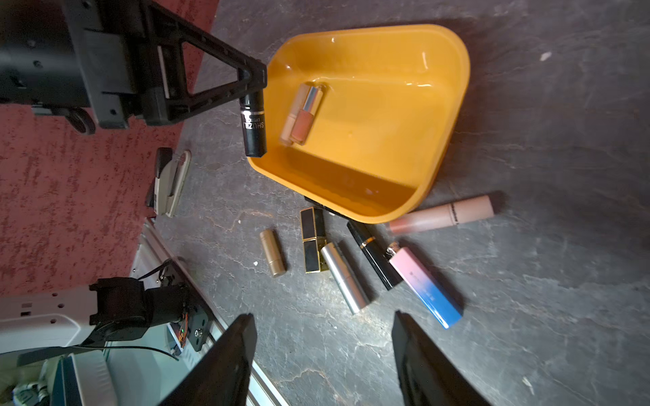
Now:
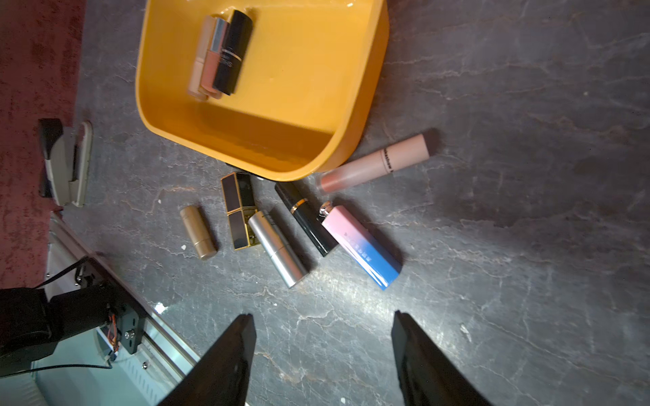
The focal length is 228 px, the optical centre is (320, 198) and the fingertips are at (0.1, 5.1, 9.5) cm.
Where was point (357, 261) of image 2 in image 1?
[420, 299]
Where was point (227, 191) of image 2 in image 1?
[305, 222]
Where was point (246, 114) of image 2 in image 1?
[325, 160]
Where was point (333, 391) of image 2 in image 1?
out of view
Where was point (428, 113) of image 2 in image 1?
[493, 178]
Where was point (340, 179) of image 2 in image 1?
[408, 225]
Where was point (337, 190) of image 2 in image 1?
[403, 233]
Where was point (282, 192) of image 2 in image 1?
[354, 228]
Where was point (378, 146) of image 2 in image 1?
[444, 200]
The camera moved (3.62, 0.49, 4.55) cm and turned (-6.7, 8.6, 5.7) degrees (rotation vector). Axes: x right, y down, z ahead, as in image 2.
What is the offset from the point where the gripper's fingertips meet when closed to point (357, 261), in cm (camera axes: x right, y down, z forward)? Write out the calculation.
Same point in image 1: (420, 299)
Lens distortion: small
With the camera's turn undone = (420, 299) rotated by (6.7, -8.6, -5.7) degrees = (386, 256)
Shift in x = 386 - 357 = 29 px
Pixels from centre = 386 - 320 = 66 px
Depth = (focal length * move right - pixels from centre * move ahead) / shift = (228 * 3.62 - 66 * 4.55) / 29 = (825.36 - 300.3) / 29 = 525.06 / 29 = 18.1 cm
Right of the camera: about 2.9 cm
Down from the camera: about 4.6 cm
From the fingertips = (right, down, depth) - fingertips = (2.9, 4.6, 18.1) - (0.1, 5.1, 9.5) = (2.8, -0.5, 8.6) cm
Would closing now pinch that exact spot? no
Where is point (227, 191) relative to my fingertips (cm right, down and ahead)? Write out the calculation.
Same point in image 1: (305, 222)
Lens distortion: small
With the camera's turn undone = (305, 222) rotated by (6.7, -8.6, -5.7) degrees = (271, 199)
Shift in x = 271 - 227 = 44 px
Pixels from centre = 271 - 320 = -49 px
Depth = (focal length * move right - pixels from centre * move ahead) / shift = (228 * 3.62 - (-49) * 4.55) / 44 = (825.36 - (-222.95)) / 44 = 1048.31 / 44 = 23.8 cm
Right of the camera = (x - centre x) * depth / focal length = (227 - 320) * 23.8 / 228 = -9.7 cm
Down from the camera = (y - centre y) * depth / focal length = (191 - 198) * 23.8 / 228 = -0.7 cm
From the fingertips = (right, down, depth) - fingertips = (-9.7, -0.7, 23.8) - (0.1, 5.1, 9.5) = (-9.8, -5.8, 14.3) cm
Would closing now pinch that exact spot? no
